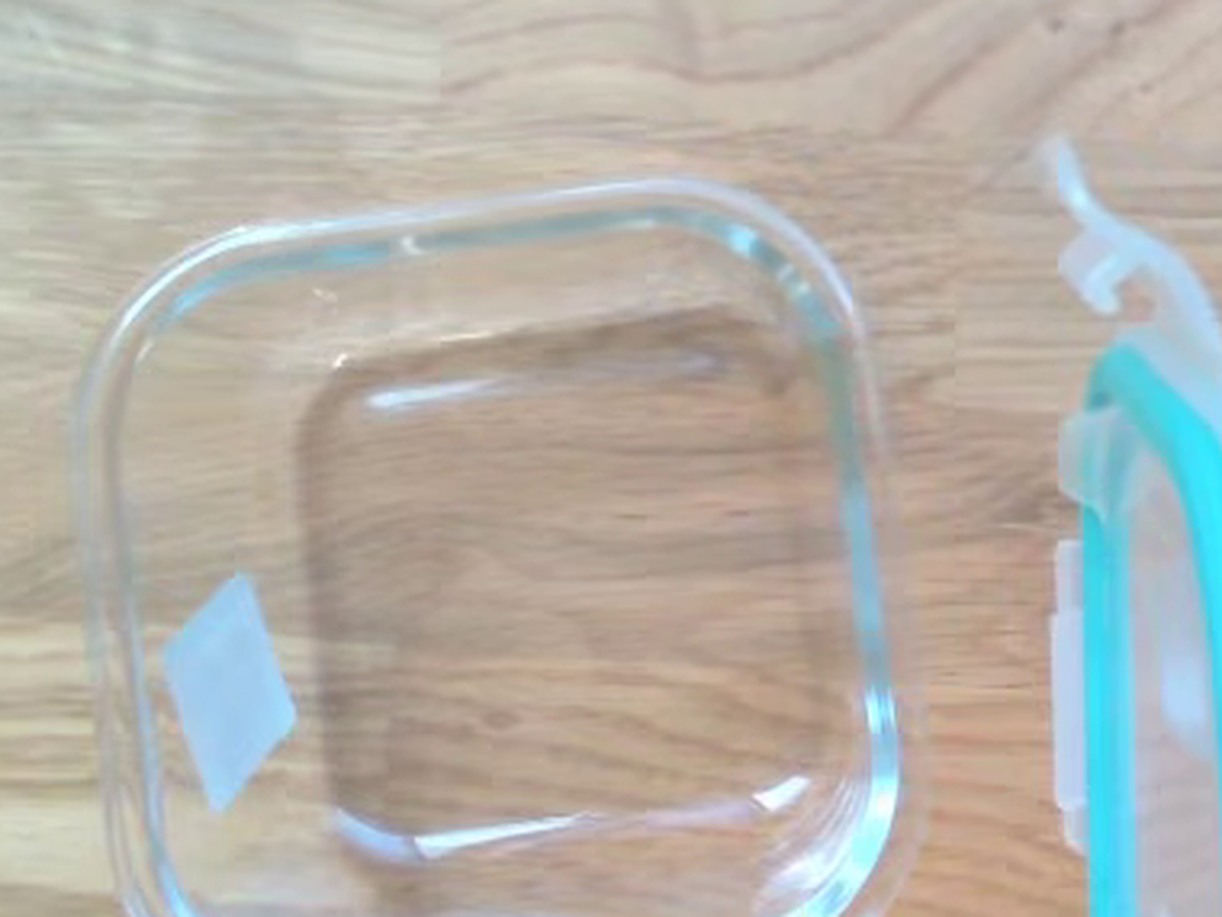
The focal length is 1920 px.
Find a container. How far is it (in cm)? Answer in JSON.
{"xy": [506, 680], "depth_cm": 35.7}
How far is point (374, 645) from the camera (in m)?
0.359
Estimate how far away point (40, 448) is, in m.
0.366
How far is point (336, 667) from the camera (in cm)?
35.9
